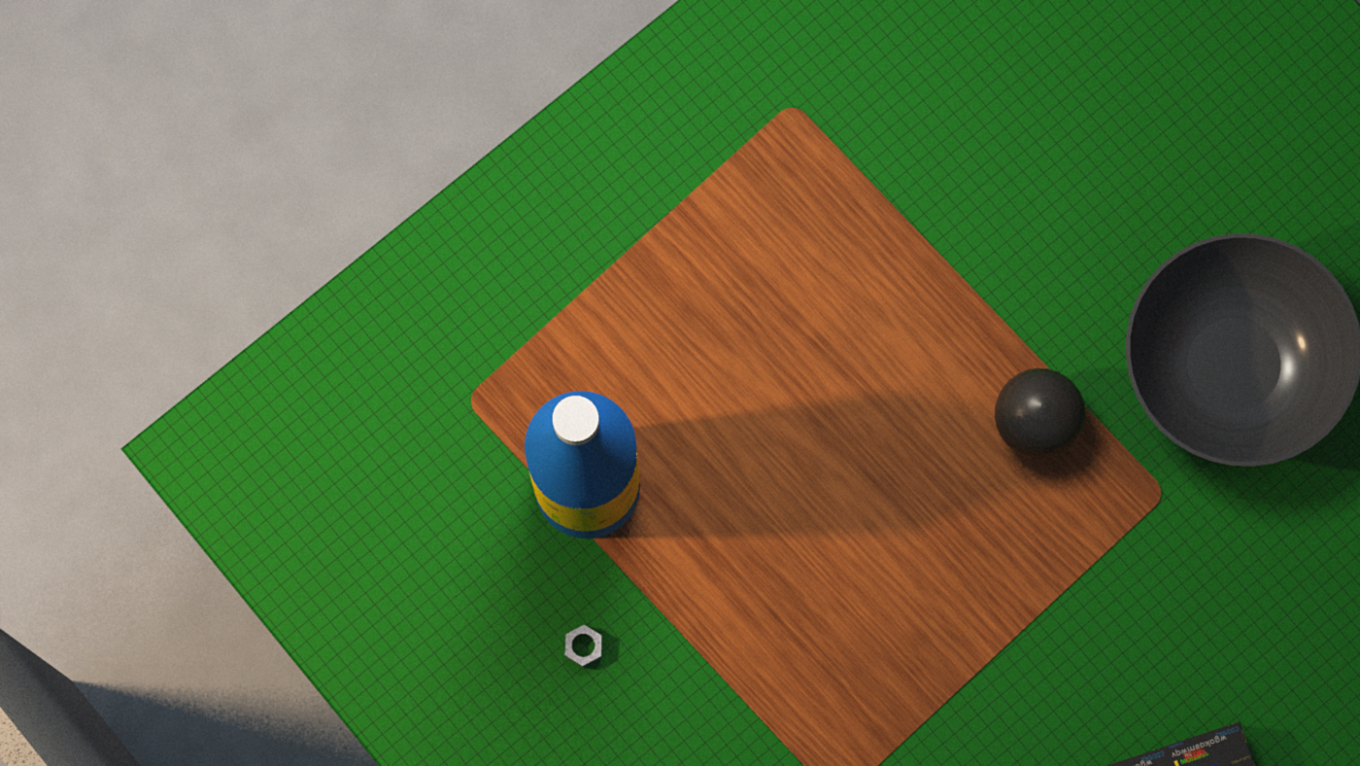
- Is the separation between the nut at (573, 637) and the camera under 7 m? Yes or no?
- yes
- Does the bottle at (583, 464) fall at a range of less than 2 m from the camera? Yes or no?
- no
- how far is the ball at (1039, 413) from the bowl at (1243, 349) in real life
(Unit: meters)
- 0.17 m
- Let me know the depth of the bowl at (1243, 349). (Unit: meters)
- 3.16 m
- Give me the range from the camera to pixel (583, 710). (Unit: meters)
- 3.12 m
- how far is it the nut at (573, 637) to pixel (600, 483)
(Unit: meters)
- 0.21 m
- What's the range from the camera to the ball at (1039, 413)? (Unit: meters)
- 3.09 m
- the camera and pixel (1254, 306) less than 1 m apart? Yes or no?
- no
